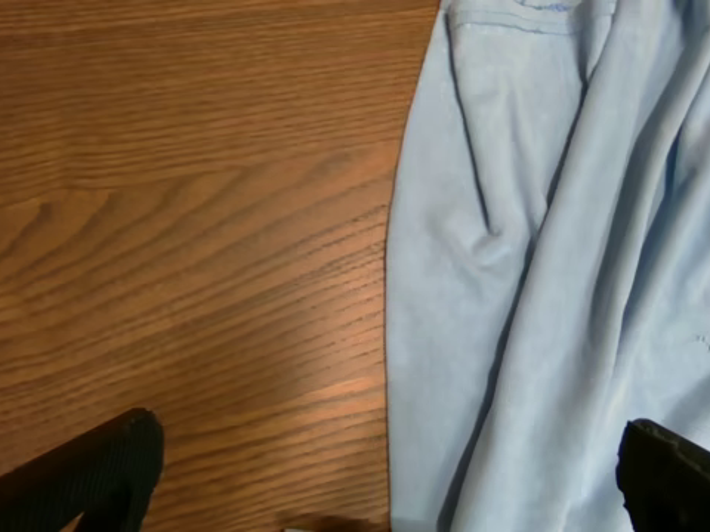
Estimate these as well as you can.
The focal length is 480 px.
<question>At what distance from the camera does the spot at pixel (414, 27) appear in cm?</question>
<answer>I'd estimate 28.4 cm.</answer>
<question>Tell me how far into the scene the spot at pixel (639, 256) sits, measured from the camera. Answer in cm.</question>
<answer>Looks like 26.1 cm.</answer>
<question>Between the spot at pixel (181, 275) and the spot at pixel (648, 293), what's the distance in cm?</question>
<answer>Around 25.5 cm, point to point.</answer>
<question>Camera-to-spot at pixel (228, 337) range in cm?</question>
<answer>I'd say 23.7 cm.</answer>
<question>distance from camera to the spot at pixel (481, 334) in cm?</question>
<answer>Its depth is about 25.1 cm.</answer>
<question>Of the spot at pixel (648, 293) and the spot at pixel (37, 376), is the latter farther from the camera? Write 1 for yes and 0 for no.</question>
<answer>0</answer>
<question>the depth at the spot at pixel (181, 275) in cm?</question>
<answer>I'd estimate 24.0 cm.</answer>
